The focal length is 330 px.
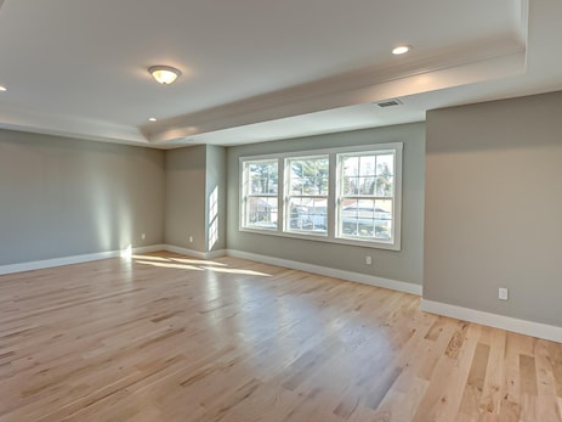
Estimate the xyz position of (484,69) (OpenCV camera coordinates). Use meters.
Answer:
(1.74, -1.23, 3.03)

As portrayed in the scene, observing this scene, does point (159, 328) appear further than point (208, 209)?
No

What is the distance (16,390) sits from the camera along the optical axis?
7.07 feet

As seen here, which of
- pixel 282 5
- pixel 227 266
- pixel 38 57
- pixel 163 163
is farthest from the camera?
pixel 163 163

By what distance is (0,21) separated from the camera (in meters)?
2.13

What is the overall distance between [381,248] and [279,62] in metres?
3.19

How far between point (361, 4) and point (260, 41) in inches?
33.1

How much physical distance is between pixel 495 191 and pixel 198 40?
11.0 ft

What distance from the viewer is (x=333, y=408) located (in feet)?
7.44

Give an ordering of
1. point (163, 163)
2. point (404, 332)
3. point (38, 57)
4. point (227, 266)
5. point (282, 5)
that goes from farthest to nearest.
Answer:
point (163, 163), point (227, 266), point (404, 332), point (38, 57), point (282, 5)

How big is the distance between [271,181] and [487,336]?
416 cm

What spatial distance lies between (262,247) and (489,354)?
4.10 meters

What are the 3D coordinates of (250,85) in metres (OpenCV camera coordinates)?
(-0.37, -1.47, 3.78)

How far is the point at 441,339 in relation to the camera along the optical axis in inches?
135

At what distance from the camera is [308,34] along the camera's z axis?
102 inches

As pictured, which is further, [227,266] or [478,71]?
[227,266]

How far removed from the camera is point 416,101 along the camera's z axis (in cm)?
368

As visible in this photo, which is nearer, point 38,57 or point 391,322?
point 38,57

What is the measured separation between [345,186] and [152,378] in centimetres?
408

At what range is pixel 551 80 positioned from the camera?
3.14 meters

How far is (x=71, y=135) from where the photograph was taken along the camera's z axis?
548cm

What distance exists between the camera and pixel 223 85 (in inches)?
148

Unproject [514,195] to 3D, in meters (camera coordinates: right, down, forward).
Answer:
(2.35, -0.18, 3.68)
